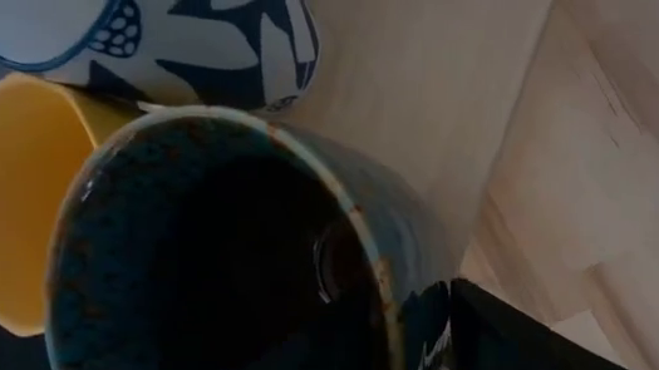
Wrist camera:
### For alignment with the teal mug at (240, 227), how should the TCP move sideways and vertically in the tool frame? [millimetres]
left 64 mm; up 3 mm

### In the photo, does the blue mug at (167, 52) appear to the left of the hand? Reply YES or NO.
YES

### How far must the jaws travel forward to reach the level of the teal mug at (240, 227)? [millimetres]
48 mm

### Give the up/down error between the gripper's forward axis and the blue mug at (167, 52), measured in the wrist camera view. [millimetres]
up 64 mm

